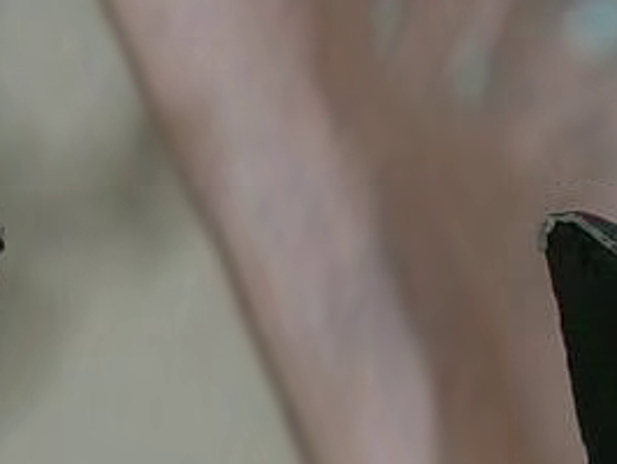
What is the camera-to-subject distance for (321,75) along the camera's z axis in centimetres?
24.4

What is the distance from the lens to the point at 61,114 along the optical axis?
0.790 feet

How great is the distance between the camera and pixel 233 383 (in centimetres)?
24.2

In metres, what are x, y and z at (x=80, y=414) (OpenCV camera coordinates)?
(-0.057, 0.045, 0.235)

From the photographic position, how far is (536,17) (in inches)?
7.21

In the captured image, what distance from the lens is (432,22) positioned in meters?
0.209

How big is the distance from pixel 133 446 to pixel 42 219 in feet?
0.200

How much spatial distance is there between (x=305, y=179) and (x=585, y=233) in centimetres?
14.2

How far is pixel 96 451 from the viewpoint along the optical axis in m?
0.235

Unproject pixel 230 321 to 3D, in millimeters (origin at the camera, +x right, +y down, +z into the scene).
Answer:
(-20, 22, 243)

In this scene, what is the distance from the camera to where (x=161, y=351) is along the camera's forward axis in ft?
0.786

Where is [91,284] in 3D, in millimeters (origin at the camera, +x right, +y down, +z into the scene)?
(-55, 13, 238)

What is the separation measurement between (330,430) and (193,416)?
0.034m

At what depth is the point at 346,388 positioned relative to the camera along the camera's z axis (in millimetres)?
243

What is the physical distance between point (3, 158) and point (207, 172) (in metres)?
0.053

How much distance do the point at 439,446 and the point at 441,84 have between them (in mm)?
89

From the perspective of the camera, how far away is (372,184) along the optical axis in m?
0.240
